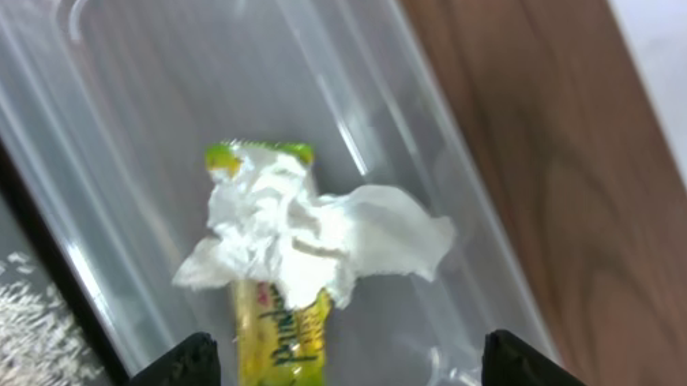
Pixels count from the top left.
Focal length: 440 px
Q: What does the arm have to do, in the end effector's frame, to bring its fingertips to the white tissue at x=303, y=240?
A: Using the gripper's own axes, the move from the fingertips to the white tissue at x=303, y=240 is 0.020 m to the left, 0.038 m down and 0.109 m forward.
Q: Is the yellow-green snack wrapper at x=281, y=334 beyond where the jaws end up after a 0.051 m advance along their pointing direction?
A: Yes.
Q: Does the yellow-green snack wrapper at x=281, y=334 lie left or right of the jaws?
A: Left!
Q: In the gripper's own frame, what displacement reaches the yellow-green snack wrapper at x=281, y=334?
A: The gripper should go 0.032 m to the left, 0.087 m down and 0.099 m forward.
